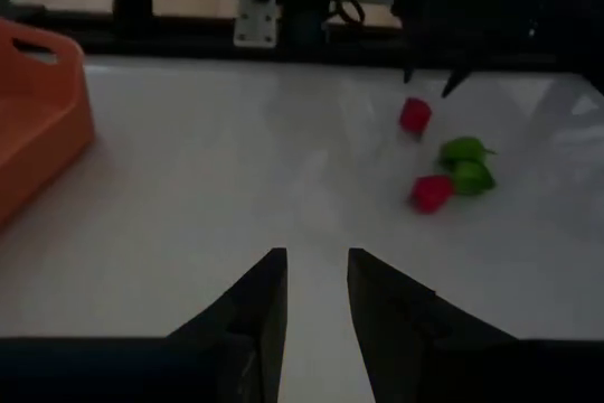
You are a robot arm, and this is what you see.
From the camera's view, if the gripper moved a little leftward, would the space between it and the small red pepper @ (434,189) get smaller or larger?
larger

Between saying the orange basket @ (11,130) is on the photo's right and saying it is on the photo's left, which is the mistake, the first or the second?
the first

